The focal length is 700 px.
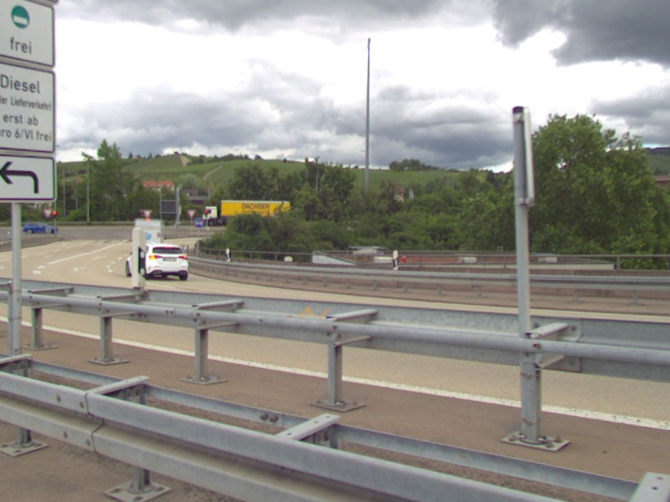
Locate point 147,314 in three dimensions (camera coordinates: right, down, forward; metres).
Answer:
(-1.78, 0.59, 6.47)

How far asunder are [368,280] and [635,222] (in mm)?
46850

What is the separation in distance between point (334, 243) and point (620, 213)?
29289 mm

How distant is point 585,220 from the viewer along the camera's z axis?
71.7 meters

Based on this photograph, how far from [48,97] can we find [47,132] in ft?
1.03

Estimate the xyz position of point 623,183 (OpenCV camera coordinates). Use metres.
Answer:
(23.88, -5.52, 60.03)

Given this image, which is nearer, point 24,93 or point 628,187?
point 24,93

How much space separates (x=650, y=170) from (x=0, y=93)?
6320 centimetres

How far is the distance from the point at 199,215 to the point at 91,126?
136ft

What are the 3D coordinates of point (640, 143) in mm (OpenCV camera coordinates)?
(25471, -8823, 60601)

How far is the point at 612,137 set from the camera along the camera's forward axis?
62.3 meters

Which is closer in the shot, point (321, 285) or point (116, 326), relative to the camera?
point (116, 326)

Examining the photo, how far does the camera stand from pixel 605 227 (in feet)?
231

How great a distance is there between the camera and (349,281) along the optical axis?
965 inches

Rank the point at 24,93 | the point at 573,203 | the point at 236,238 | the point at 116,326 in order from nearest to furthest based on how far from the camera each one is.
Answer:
1. the point at 24,93
2. the point at 116,326
3. the point at 573,203
4. the point at 236,238

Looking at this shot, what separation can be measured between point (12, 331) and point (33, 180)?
9.98 ft

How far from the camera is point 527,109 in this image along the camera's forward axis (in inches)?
153

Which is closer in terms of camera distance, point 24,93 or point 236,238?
point 24,93

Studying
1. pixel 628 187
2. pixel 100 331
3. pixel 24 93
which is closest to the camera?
pixel 24 93

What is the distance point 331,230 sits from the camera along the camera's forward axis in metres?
79.2

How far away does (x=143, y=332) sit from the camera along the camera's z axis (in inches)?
360

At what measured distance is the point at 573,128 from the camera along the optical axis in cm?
6393

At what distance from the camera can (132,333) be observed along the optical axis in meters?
8.92
